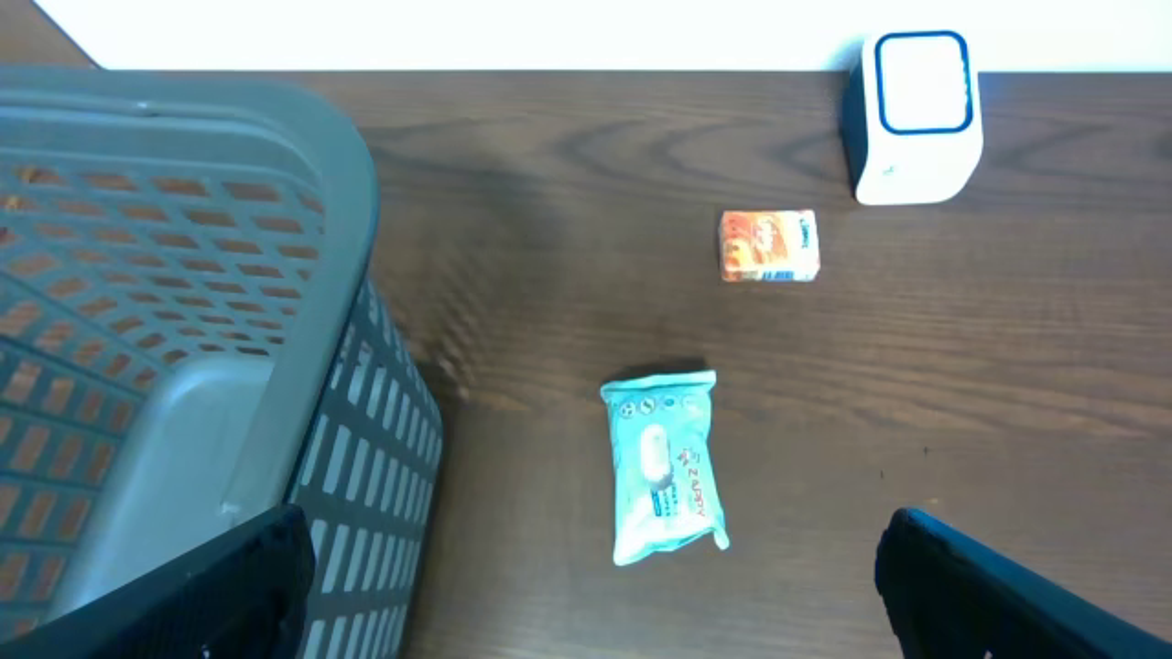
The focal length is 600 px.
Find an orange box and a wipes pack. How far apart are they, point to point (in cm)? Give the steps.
Orange box: at (770, 248), depth: about 47.3 cm
Wipes pack: at (663, 465), depth: about 40.2 cm
Offset across the image: about 18.3 cm
Depth offset = 47.3 - 40.2 = 7.1 cm
Straight-line distance = sqrt(offset across the image^2 + depth offset^2) = sqrt(18.3^2 + 7.1^2) = 19.6 cm
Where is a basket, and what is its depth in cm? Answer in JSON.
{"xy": [165, 275], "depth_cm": 34.7}
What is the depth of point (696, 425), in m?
0.414
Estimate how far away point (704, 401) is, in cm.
42.4
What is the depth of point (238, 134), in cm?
22.4
